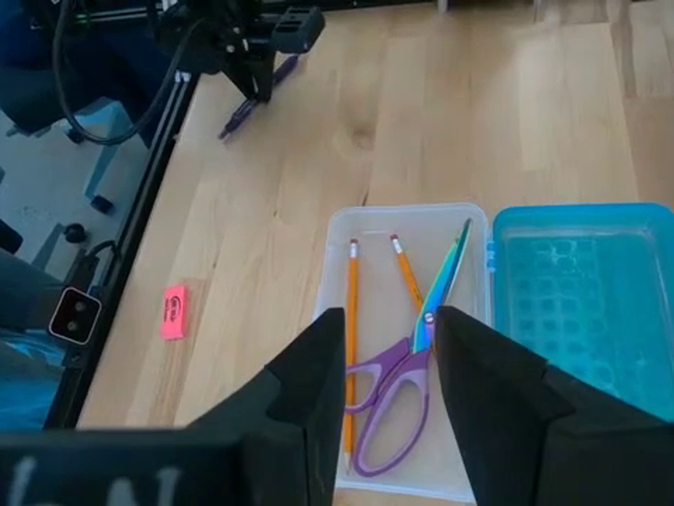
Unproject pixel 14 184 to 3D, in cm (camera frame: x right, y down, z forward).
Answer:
(-117.7, -24.9, 168.7)

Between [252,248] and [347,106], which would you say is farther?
[347,106]

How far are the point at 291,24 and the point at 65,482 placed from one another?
0.455 metres

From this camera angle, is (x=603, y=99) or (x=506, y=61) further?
(x=506, y=61)

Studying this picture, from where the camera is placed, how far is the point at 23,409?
0.830 metres

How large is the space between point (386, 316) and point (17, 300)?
0.814 metres

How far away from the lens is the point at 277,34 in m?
0.422

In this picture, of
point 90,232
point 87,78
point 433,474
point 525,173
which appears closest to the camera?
point 433,474

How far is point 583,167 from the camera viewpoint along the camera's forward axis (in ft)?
1.311

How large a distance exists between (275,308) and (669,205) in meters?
0.345

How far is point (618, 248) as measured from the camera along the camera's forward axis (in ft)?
1.173

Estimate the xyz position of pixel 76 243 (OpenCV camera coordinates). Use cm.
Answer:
(-84.4, -3.0, 149.5)

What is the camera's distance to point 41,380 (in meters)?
0.862

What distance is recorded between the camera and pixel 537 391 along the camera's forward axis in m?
0.064

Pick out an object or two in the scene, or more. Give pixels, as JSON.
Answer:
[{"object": "clear plastic pencil box", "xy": [341, 241]}, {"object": "orange pencils", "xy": [351, 338]}]

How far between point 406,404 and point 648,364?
17.6 cm

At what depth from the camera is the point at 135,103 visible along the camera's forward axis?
1220 mm

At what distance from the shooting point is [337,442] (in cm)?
8.5
